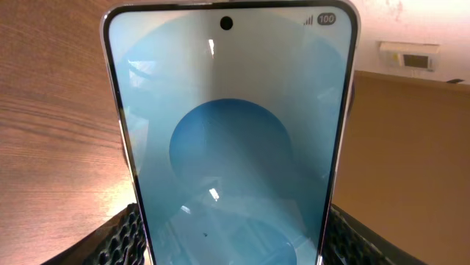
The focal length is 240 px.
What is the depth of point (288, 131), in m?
0.074
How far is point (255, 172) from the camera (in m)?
0.081
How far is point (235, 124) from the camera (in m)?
0.074
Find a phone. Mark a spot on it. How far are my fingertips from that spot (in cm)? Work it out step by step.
Where the fingertips would meet: pixel (233, 217), depth ~ 9.5 cm
Phone: pixel (230, 71), depth ~ 6.8 cm
Ahead = object depth - fingertip depth = 6.8 - 9.5 = -2.7 cm
Right of the fingertips ~ 0.0 cm
Down from the fingertips ~ -5.1 cm
Straight-line distance = sqrt(ahead**2 + right**2 + down**2) = sqrt((-2.7)**2 + 0.0**2 + (-5.1)**2) = 5.8 cm
